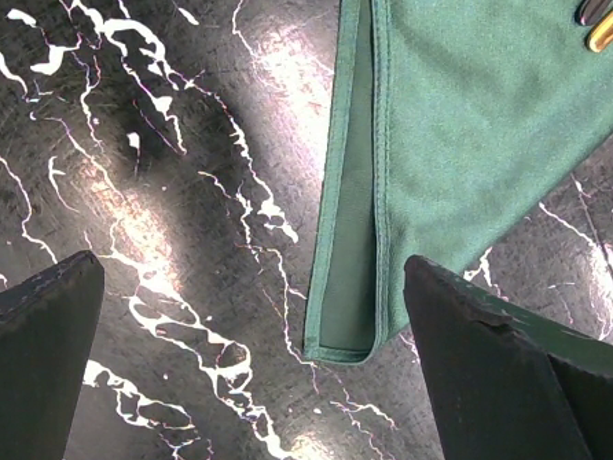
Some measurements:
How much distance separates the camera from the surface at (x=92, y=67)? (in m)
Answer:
0.221 m
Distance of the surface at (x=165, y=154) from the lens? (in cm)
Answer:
23.9 cm
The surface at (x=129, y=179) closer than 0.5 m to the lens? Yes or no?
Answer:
yes
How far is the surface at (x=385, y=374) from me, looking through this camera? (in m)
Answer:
0.303 m
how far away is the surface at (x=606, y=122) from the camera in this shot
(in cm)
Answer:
27.9 cm
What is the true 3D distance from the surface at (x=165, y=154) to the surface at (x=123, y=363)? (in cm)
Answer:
10.9 cm
